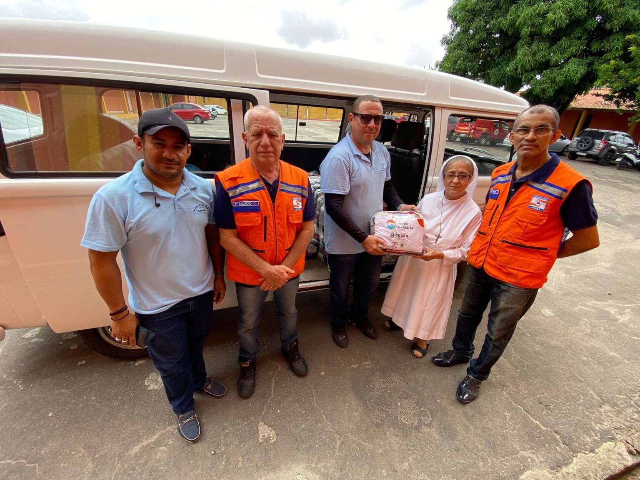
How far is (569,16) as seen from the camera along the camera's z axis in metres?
10.3

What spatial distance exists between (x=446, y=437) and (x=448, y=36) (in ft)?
59.2

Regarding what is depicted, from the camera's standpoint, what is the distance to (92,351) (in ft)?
8.07

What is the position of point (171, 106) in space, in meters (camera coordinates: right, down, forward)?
(-0.95, -0.85, 1.85)

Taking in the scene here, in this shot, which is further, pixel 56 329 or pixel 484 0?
pixel 484 0

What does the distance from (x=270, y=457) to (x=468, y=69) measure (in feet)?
54.6

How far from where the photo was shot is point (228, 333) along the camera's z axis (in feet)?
9.10

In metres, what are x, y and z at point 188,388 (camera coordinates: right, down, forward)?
(-0.83, 0.94, 1.84)

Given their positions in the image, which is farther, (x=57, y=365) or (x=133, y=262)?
(x=57, y=365)

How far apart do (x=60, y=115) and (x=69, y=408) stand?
1.91 m

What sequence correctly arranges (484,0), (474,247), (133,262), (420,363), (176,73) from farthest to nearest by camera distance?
(484,0) > (420,363) > (474,247) > (176,73) > (133,262)

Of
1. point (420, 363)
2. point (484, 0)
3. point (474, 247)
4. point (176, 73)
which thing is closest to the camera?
point (176, 73)

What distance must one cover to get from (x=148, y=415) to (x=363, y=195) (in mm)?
2163

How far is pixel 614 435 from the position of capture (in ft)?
6.72

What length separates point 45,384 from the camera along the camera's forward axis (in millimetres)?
2150

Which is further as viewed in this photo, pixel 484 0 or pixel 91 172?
pixel 484 0

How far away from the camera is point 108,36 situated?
159 cm

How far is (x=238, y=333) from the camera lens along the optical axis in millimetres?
2121

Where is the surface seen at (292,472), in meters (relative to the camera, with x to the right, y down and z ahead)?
(-0.16, 1.37, 1.71)

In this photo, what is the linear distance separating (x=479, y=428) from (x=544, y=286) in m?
2.87

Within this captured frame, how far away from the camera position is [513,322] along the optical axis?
2.00 metres

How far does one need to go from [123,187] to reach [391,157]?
307 cm

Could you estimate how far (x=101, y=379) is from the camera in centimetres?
221
